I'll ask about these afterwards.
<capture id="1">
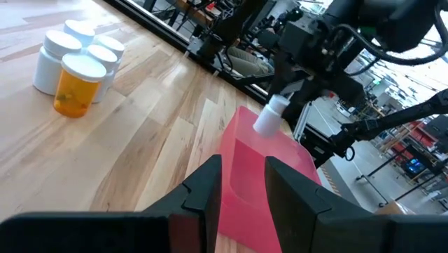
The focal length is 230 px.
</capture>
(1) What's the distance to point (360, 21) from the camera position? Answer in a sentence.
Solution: The camera is 30.0 centimetres from point (360, 21).
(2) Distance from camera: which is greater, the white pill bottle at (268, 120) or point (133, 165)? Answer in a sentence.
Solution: The white pill bottle at (268, 120) is further away.
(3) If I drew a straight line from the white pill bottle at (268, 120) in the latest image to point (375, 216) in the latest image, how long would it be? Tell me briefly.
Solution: Around 36.0 centimetres, point to point.
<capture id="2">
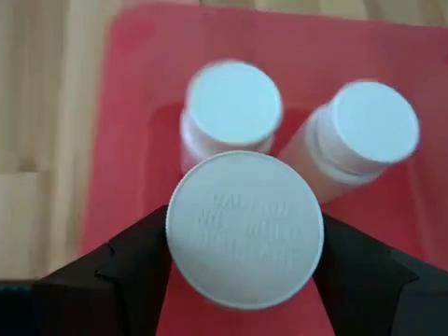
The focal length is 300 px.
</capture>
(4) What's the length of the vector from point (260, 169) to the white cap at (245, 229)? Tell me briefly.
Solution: Roughly 1.7 centimetres.
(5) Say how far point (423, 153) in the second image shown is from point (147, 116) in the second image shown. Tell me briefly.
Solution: Best guess: 18.5 centimetres.
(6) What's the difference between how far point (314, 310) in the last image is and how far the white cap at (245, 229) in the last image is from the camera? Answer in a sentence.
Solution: It's 8.4 centimetres farther away.
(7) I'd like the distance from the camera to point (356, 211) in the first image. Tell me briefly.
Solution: Estimated at 6.0 centimetres.
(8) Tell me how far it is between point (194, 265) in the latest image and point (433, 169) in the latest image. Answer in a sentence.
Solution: That's roughly 19.3 centimetres.
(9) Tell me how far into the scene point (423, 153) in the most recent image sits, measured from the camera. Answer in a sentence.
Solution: It's about 20.5 centimetres away.
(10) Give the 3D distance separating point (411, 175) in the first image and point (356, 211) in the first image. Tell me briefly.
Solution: About 425.3 centimetres apart.
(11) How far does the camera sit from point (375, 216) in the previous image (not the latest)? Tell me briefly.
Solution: About 4.1 centimetres.
